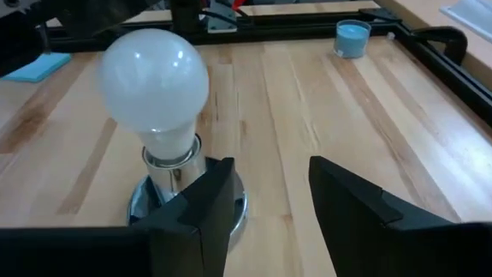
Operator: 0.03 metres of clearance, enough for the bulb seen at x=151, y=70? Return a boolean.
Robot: False
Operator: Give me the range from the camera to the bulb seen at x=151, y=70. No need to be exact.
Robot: 14 centimetres
